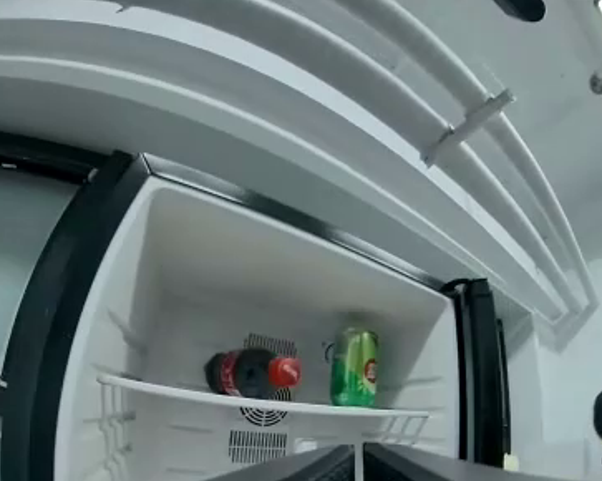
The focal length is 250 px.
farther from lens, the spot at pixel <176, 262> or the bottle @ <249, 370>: spot at pixel <176, 262>
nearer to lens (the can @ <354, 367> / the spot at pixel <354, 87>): can @ <354, 367>
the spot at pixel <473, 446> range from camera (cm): 17.2
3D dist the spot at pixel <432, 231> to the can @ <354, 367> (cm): 103.9
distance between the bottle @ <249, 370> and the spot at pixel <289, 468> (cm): 17.1
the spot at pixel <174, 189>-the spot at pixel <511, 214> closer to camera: spot at pixel <174, 189>
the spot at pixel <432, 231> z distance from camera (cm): 112.8
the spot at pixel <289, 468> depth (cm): 6.6
